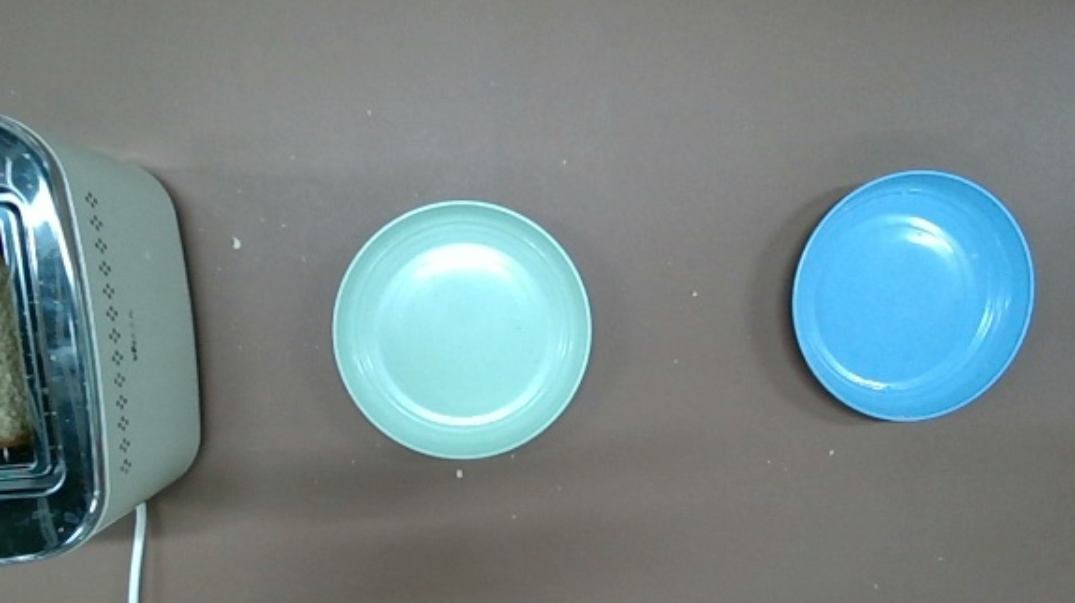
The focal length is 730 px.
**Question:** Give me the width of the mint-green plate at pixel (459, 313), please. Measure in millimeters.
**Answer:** 198 mm or so.

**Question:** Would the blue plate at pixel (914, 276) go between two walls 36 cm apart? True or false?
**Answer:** true

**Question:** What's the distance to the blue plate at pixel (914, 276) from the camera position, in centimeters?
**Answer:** It's about 58.6 cm away.

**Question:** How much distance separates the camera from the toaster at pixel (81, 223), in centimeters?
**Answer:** It's roughly 40.2 cm from the lens.

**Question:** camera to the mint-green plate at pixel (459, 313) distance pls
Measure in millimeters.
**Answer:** The depth is 575 mm.

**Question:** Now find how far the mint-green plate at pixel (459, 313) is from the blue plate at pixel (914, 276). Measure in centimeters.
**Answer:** It's about 37.1 cm.

